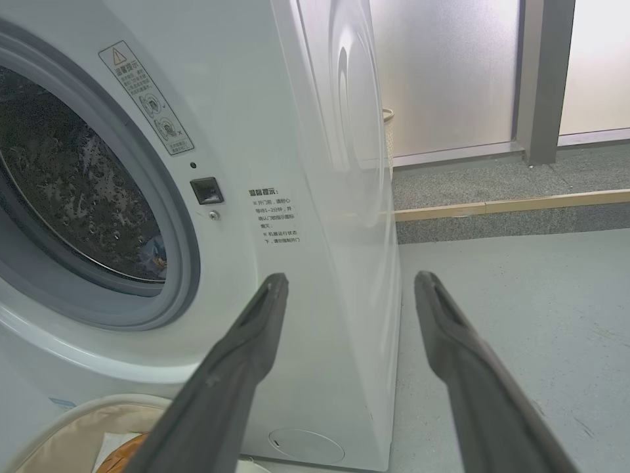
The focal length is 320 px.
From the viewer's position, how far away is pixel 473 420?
63mm

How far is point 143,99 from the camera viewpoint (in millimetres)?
247

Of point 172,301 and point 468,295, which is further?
point 468,295

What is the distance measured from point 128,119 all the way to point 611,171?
1.160 m

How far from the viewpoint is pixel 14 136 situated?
0.447m

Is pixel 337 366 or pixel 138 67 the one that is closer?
pixel 138 67

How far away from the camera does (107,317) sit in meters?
0.438

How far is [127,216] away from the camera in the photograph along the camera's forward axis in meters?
0.496

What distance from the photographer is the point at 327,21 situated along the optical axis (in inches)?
10.33

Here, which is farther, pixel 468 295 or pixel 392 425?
pixel 468 295

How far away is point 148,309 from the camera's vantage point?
40.9 centimetres

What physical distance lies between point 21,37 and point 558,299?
92.0cm

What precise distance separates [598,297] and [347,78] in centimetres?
73.9

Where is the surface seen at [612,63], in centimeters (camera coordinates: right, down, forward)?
(88.3, -51.8, 83.4)

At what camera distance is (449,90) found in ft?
3.261

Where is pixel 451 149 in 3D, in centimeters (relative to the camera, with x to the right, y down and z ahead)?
(48.2, -31.1, 110.1)

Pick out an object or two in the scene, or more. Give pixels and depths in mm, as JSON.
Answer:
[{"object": "wooden strip", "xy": [588, 198], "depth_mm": 781}]

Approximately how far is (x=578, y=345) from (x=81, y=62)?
2.696 ft
